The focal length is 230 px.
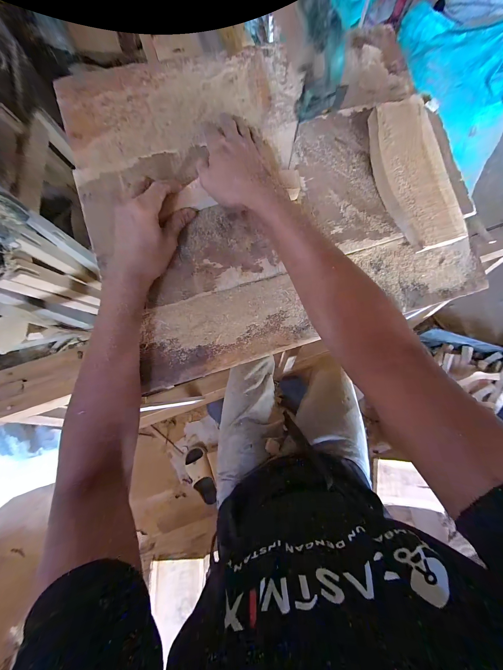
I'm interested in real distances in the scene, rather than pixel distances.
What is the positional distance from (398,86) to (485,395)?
3.825 ft

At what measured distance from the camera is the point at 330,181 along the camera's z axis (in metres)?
0.384

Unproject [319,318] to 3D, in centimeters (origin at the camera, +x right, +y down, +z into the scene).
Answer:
(8.6, -2.0, 29.3)

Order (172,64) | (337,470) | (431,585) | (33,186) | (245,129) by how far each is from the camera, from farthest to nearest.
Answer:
(33,186) > (337,470) > (172,64) > (245,129) > (431,585)

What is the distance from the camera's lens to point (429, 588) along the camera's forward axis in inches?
7.11

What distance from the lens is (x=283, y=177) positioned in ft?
1.138

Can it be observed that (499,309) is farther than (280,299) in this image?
Yes

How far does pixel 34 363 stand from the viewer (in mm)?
527

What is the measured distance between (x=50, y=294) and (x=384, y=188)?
804 millimetres

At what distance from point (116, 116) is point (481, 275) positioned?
2.137ft

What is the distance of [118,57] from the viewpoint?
95.4 centimetres

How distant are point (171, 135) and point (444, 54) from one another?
1019 millimetres

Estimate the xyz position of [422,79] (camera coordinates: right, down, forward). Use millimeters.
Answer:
(597, -890, 812)

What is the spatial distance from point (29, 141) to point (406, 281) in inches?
39.66

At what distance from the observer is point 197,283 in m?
0.349

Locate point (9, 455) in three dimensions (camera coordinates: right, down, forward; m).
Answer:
(-0.807, 0.403, 0.777)

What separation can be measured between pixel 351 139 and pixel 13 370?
0.821m

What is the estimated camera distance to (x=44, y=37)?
0.839 meters

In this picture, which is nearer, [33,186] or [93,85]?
[93,85]

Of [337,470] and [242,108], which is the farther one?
[337,470]

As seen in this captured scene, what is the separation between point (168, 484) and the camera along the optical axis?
110.0 centimetres

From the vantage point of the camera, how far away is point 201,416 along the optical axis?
3.679 feet

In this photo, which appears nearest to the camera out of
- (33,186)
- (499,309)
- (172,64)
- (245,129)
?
(245,129)
